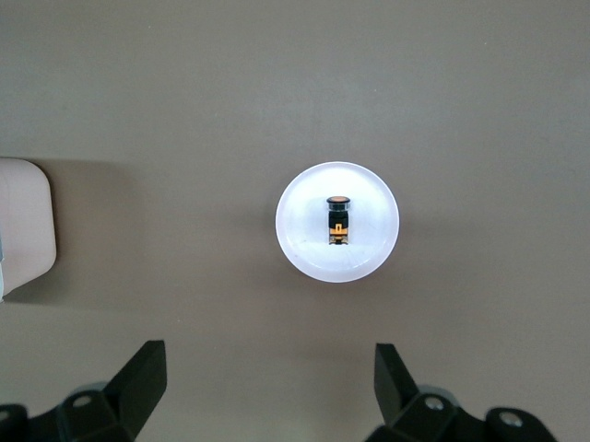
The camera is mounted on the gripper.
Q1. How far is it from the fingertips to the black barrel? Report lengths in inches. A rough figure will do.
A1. 14in

